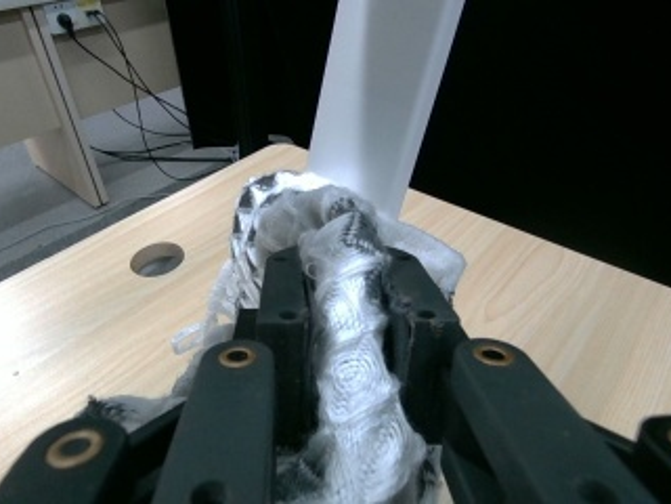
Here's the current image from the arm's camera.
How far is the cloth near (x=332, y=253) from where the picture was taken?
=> The cloth near (x=332, y=253) sits about 9.7 cm away.
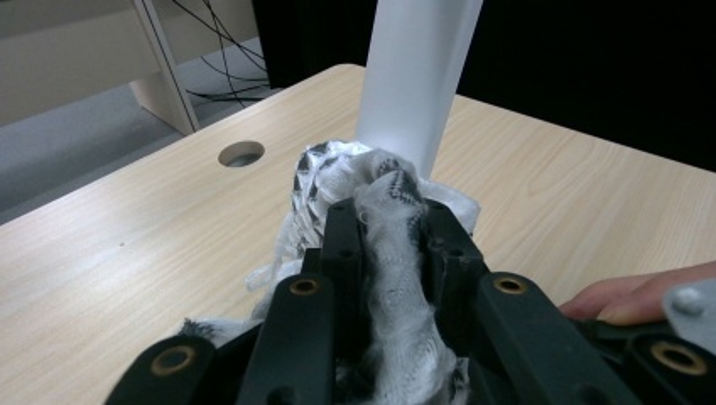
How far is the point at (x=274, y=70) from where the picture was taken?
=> The point at (x=274, y=70) sits about 149.1 cm away.
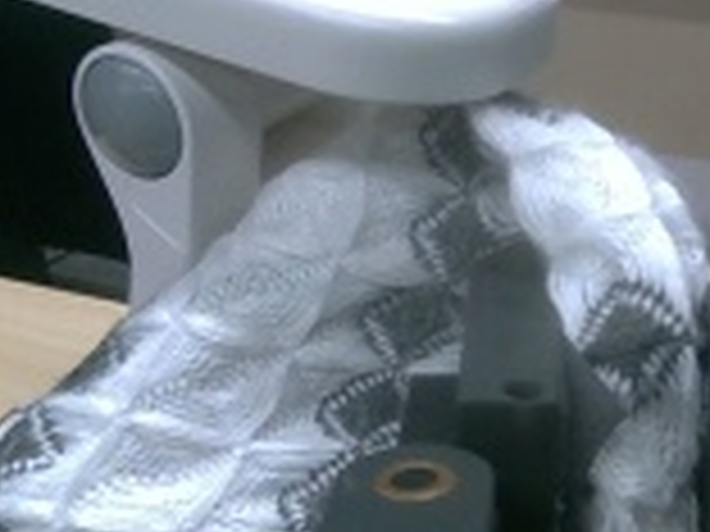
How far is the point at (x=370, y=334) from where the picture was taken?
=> The point at (x=370, y=334) sits about 9.9 cm away.
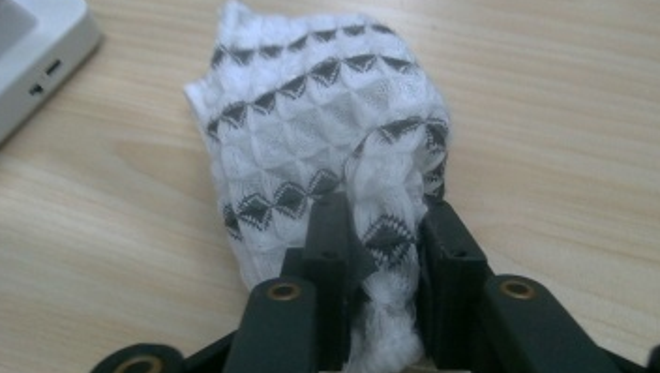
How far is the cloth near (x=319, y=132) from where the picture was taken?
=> The cloth near (x=319, y=132) sits about 10.3 cm away.
